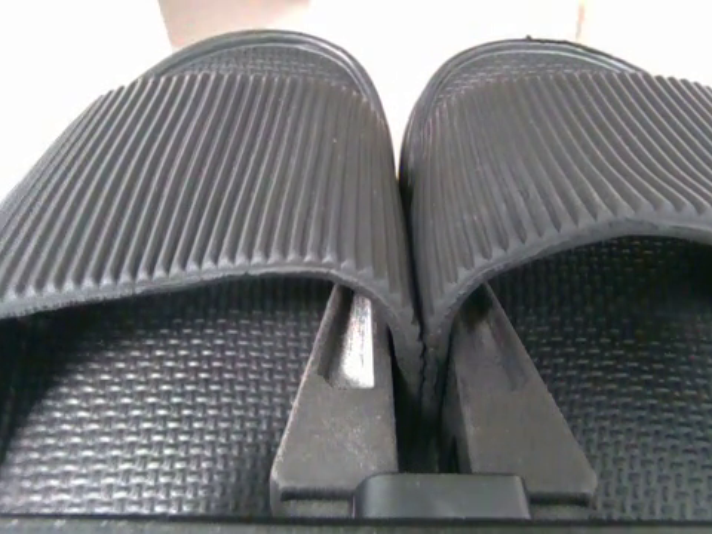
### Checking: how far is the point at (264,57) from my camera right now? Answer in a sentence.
It's roughly 0.163 m from the lens.

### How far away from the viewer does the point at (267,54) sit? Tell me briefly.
Roughly 0.164 m from the viewpoint.

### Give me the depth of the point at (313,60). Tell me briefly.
0.162 m, roughly.

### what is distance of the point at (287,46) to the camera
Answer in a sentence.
I'd say 0.167 m.

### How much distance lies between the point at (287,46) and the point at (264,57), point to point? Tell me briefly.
Estimated: 0.010 m.

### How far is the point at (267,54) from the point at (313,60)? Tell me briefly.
0.016 m

